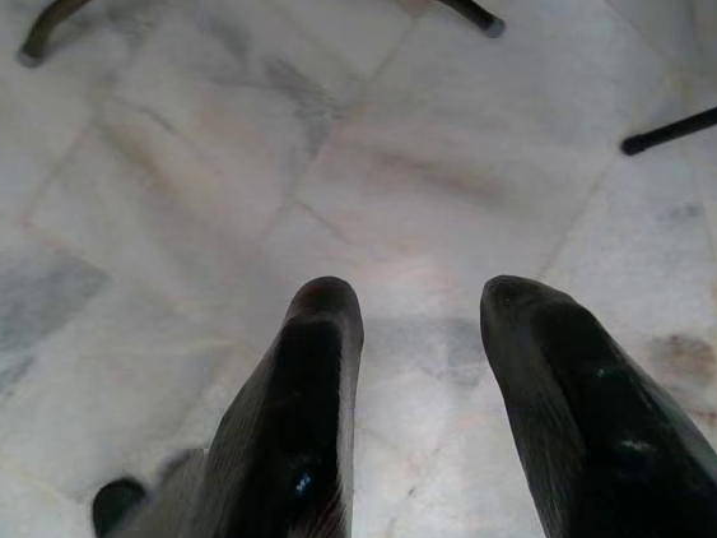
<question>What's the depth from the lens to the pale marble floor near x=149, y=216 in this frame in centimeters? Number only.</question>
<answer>65.8</answer>
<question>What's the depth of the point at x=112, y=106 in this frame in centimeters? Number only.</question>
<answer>68.1</answer>
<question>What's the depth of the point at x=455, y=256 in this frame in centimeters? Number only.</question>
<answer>65.8</answer>
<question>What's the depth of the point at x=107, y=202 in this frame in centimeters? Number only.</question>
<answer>66.0</answer>
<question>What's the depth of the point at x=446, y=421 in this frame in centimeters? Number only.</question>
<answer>63.2</answer>
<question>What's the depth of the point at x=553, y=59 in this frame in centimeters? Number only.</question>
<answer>74.9</answer>
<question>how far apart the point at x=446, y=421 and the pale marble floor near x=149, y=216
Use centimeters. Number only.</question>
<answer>45.5</answer>
